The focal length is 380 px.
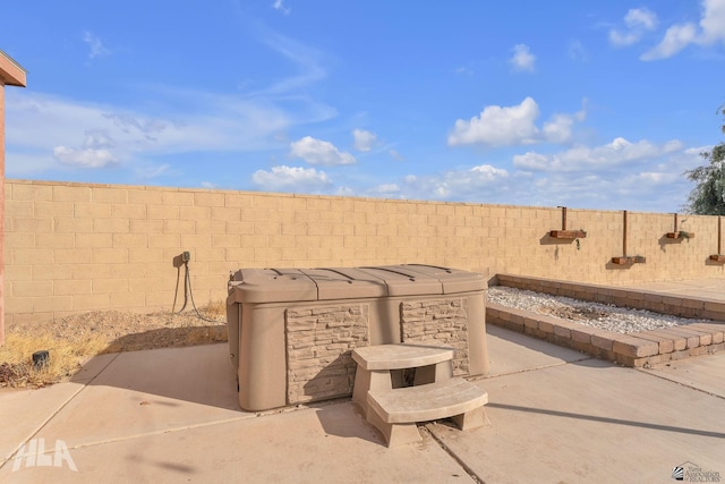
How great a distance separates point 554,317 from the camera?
5.59 meters

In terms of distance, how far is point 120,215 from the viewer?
6.21m

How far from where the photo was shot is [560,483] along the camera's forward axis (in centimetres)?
214

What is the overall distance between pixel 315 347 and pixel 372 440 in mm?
881

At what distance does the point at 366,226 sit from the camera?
7953 mm

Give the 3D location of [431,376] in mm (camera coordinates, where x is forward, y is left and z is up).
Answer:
(3221, -580, -1141)

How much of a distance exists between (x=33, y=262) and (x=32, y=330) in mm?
1044

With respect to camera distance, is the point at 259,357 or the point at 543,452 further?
the point at 259,357

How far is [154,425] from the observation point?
112 inches

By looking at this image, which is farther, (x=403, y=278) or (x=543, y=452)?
(x=403, y=278)

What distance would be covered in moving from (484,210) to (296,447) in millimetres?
7844

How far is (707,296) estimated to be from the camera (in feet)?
28.5

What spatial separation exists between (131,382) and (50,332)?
2.68m

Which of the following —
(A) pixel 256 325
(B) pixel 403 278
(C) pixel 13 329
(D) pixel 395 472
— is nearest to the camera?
(D) pixel 395 472

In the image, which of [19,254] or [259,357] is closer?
[259,357]

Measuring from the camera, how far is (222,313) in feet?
21.3

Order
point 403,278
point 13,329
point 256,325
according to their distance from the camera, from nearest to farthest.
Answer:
point 256,325, point 403,278, point 13,329

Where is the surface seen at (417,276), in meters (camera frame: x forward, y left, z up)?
(3.84, -0.55, -0.34)

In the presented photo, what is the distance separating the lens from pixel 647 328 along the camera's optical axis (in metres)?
5.27

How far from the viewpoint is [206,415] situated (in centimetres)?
302

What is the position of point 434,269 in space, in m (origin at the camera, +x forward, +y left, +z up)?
(4.50, -0.85, -0.32)

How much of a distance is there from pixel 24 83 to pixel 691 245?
17769 mm

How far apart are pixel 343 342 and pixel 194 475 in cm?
143
